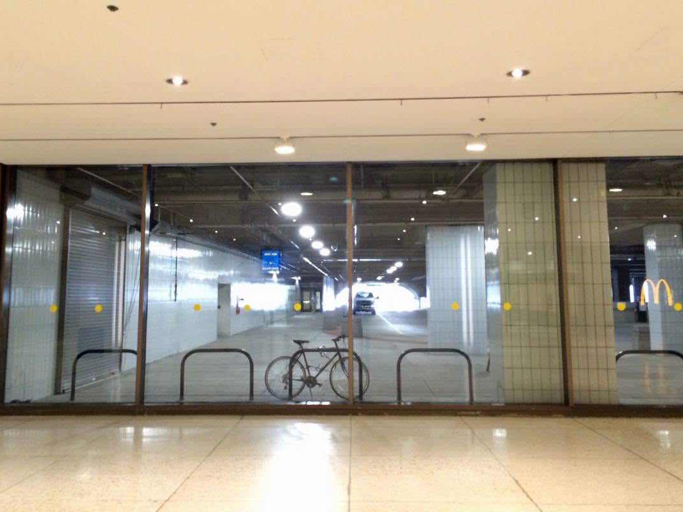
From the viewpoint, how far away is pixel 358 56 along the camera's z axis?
3.41 m

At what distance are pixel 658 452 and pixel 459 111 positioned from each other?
3535 millimetres

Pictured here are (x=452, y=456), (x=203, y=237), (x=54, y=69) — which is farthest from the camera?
(x=203, y=237)

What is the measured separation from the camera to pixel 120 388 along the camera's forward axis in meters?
6.89

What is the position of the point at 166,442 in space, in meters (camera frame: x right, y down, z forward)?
(-1.69, 1.80, 4.71)

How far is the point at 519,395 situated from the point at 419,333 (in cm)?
470

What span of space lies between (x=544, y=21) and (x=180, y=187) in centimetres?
526

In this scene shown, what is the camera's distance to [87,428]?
519cm

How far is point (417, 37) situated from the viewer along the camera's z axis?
318cm

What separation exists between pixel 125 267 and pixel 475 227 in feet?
17.9

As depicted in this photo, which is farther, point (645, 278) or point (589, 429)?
point (645, 278)

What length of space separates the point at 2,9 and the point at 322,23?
1852mm

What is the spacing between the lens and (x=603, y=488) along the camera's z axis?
362 centimetres

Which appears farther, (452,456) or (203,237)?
(203,237)

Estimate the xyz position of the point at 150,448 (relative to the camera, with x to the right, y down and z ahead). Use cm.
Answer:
(-177, 178, 450)

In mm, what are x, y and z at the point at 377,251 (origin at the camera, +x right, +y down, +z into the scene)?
(656, -88, 9031)

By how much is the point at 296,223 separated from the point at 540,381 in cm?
402

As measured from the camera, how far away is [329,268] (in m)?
7.83

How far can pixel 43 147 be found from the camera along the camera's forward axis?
17.2 feet

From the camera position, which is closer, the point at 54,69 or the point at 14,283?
the point at 54,69

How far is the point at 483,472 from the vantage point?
3.97m

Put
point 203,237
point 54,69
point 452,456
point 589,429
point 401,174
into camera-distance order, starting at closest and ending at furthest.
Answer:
point 54,69
point 452,456
point 589,429
point 401,174
point 203,237

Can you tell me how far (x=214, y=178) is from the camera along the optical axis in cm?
672
